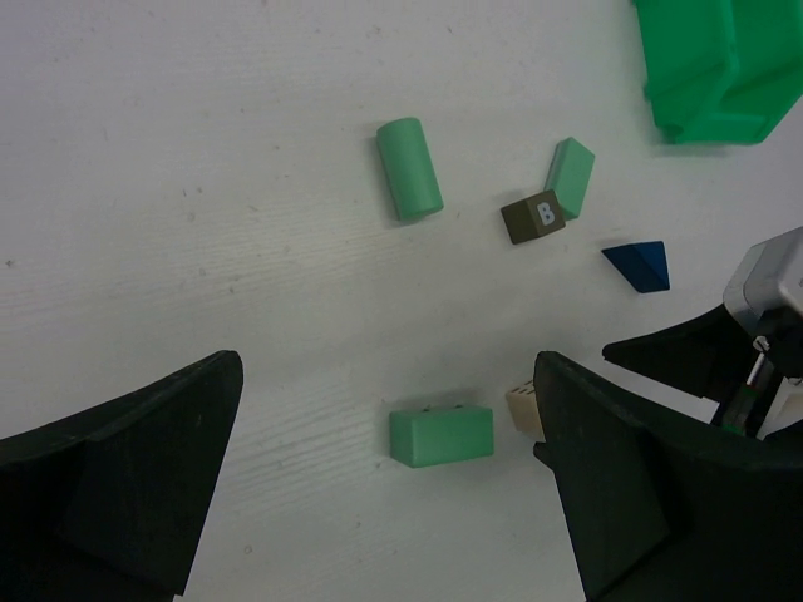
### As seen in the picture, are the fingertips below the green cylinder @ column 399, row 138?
yes

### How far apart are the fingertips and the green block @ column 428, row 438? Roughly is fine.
approximately 146 millimeters

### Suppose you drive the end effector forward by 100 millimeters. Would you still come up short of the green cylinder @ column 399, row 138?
yes

